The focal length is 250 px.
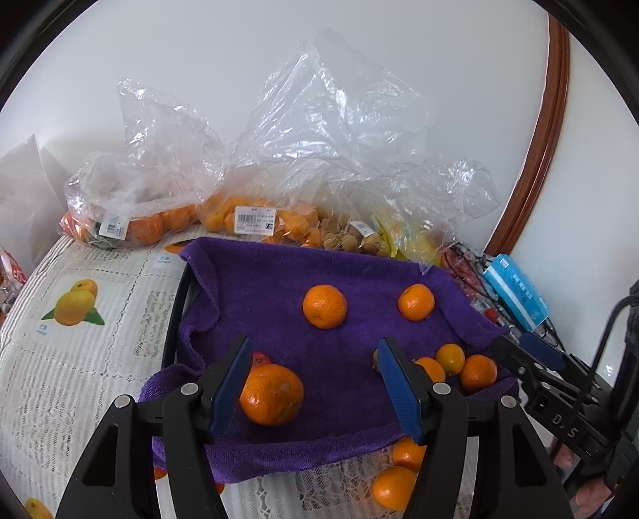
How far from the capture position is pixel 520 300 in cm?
32.6

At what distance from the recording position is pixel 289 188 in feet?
0.915

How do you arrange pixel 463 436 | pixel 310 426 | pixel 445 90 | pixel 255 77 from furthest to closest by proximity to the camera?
pixel 445 90 > pixel 255 77 > pixel 310 426 > pixel 463 436

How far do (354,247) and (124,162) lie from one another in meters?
0.308

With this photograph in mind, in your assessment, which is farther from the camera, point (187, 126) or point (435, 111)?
point (435, 111)

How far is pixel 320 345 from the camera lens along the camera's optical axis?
21.4 centimetres

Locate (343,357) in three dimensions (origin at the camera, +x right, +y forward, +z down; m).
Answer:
(0.025, 0.211, 0.072)

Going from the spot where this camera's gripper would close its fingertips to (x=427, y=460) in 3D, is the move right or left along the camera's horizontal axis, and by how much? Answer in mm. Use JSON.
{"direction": "right", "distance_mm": 30}

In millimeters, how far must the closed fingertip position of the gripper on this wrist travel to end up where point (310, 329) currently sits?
97

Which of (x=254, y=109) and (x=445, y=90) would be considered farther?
(x=445, y=90)

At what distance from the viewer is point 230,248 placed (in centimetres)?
24.4

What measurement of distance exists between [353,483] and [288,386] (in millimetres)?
91

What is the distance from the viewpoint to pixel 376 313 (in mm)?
270

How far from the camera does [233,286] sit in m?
0.240

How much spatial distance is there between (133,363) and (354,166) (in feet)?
0.744

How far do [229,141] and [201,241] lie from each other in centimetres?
21.3

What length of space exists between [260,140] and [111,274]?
0.212 metres

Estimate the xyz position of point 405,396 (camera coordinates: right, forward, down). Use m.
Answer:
(0.032, 0.077, 0.043)

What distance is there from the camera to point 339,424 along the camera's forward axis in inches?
6.25

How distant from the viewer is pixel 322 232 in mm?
341

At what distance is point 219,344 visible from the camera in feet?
0.607

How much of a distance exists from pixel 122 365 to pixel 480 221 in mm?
752

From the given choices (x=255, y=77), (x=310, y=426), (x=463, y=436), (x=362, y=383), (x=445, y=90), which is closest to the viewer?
(x=463, y=436)

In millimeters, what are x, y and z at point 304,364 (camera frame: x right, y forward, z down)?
(-9, 194, 72)

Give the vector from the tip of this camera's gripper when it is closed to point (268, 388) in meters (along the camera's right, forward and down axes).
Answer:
(-0.027, 0.002, 0.031)

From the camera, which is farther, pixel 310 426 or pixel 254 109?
pixel 254 109

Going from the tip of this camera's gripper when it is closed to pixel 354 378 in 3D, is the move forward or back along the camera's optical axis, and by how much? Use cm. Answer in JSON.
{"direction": "forward", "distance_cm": 6.5}
